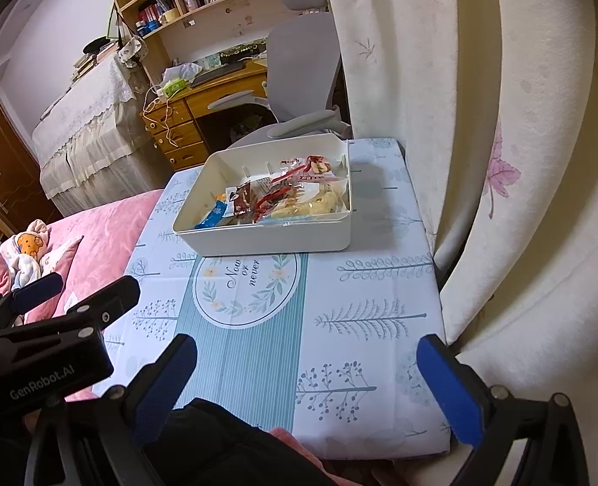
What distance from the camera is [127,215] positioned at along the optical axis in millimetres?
897

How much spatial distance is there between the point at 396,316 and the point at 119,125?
171.3cm

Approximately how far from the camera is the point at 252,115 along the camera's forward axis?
5.617 feet

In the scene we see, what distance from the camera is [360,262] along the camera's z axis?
42.3 centimetres

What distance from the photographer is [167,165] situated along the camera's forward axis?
62.76 inches

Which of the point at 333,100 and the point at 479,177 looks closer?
the point at 479,177

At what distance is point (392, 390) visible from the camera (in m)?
0.29

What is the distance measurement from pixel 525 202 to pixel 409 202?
376mm

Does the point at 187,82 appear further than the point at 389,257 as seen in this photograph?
Yes

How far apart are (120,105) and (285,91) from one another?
1082 mm

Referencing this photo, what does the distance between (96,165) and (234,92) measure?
3.675ft

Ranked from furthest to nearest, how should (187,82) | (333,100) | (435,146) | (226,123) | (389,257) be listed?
(226,123) → (187,82) → (333,100) → (389,257) → (435,146)

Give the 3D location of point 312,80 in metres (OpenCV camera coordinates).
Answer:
(0.046, -0.595, 0.826)

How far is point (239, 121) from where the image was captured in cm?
172.6

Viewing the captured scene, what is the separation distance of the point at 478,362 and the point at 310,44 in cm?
103.1

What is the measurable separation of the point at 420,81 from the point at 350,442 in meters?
0.47

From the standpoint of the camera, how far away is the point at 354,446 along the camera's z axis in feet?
0.85

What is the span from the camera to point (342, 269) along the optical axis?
423mm

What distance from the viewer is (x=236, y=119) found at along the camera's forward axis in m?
1.72

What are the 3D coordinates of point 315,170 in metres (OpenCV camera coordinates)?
(0.032, -0.141, 0.497)

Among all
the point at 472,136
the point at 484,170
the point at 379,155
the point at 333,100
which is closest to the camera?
the point at 472,136

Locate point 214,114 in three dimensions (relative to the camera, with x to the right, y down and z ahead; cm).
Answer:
(-54.3, -82.7, 148.2)

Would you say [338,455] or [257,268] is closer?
[338,455]
